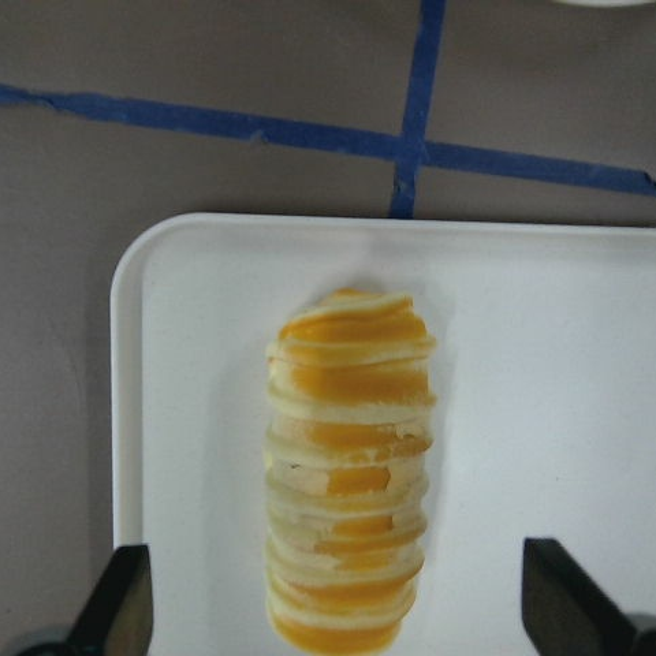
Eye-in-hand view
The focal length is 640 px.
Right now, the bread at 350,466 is 0.07 m from the gripper tips.
